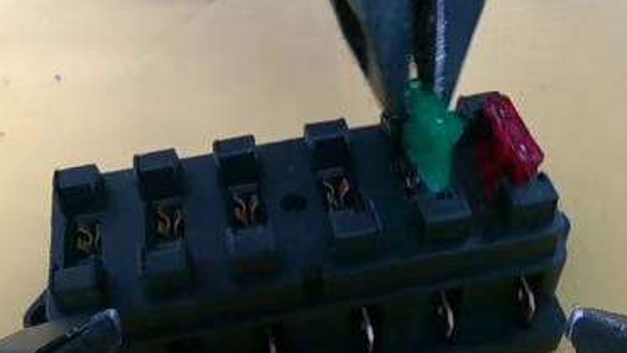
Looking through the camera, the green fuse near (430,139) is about 10.7 cm away.
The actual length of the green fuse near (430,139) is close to 1.4 cm.
